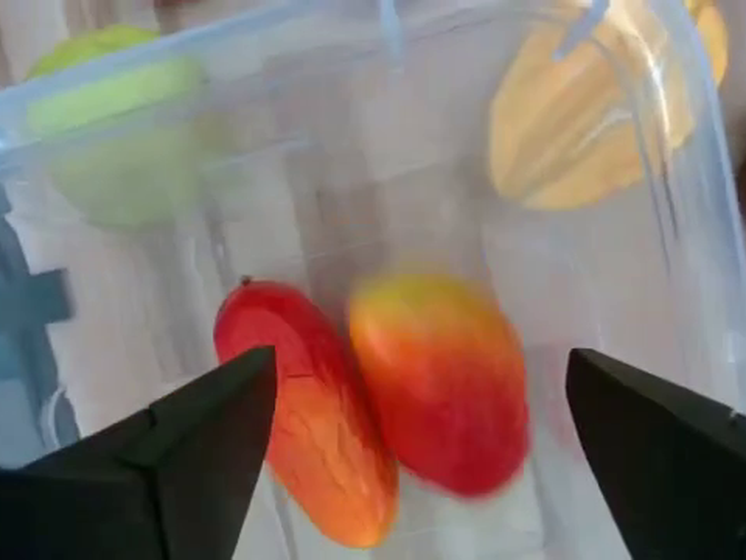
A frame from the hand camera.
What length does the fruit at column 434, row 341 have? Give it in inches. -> 3.5
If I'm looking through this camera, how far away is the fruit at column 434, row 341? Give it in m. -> 0.184
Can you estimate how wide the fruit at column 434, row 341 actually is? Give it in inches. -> 2.3
